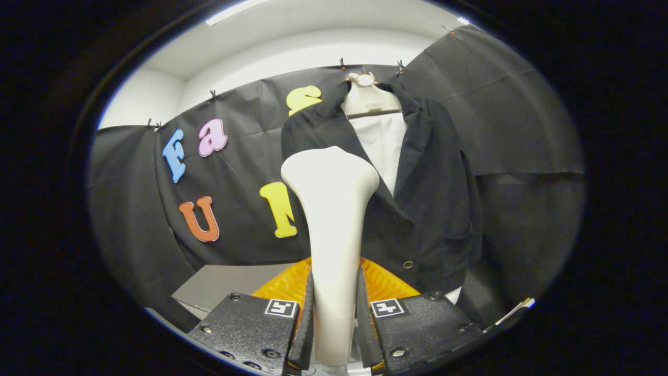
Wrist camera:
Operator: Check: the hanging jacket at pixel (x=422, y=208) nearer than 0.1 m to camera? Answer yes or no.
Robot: no
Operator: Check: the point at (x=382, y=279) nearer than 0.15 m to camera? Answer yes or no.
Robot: yes
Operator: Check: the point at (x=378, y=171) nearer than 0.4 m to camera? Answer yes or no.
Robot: yes
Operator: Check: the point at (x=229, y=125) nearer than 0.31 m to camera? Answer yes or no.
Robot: no
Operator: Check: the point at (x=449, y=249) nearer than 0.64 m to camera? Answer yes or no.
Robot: yes
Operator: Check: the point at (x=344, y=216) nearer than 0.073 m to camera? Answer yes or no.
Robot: no
